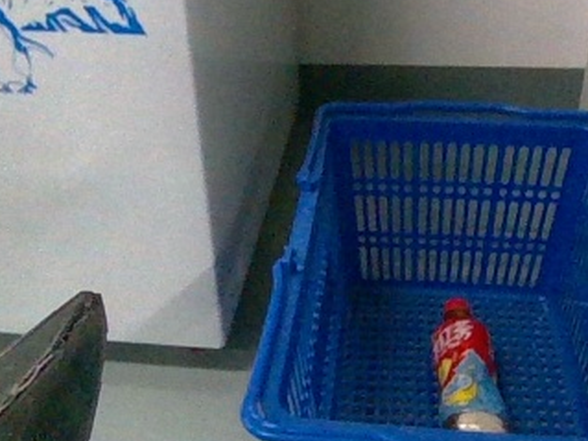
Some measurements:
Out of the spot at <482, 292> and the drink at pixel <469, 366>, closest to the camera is the drink at pixel <469, 366>.
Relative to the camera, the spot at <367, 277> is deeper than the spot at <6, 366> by 81 cm.
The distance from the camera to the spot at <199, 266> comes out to 71 cm.
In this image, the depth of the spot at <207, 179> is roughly 66 cm.
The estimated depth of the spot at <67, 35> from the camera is 59 cm.
